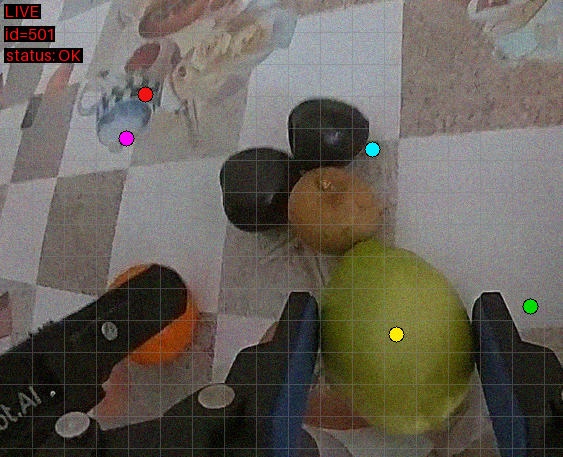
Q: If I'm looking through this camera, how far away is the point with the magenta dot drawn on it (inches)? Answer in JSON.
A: {"result_in": 9.1}
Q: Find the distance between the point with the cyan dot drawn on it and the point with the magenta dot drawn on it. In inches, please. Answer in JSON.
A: {"result_in": 5.2}
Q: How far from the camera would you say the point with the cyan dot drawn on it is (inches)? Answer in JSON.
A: {"result_in": 6.2}
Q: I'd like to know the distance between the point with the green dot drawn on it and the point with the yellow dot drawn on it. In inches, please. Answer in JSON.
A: {"result_in": 1.9}
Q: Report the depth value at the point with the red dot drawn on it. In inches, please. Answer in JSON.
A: {"result_in": 9.1}
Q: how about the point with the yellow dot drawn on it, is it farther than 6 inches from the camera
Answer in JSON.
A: {"result": false}
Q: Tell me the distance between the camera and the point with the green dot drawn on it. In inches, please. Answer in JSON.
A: {"result_in": 4.8}
